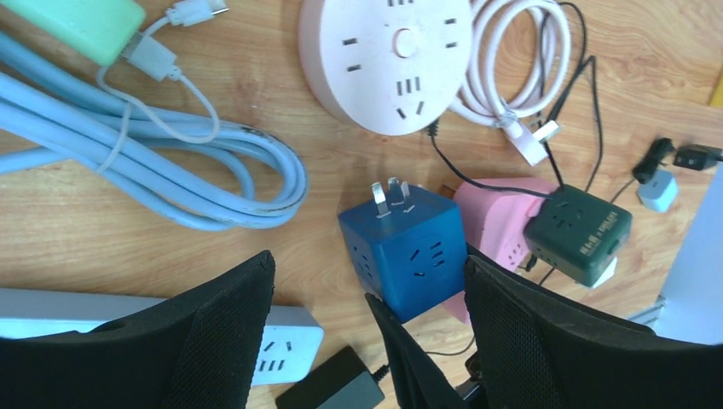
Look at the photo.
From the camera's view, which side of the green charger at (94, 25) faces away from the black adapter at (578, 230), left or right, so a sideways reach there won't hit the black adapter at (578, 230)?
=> left
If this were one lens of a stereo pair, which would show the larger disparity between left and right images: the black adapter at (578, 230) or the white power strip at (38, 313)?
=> the white power strip
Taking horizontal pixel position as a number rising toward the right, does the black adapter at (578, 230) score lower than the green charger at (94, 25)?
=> no
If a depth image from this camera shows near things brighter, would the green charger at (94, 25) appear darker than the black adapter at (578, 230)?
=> no
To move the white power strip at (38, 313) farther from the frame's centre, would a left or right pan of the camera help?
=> right
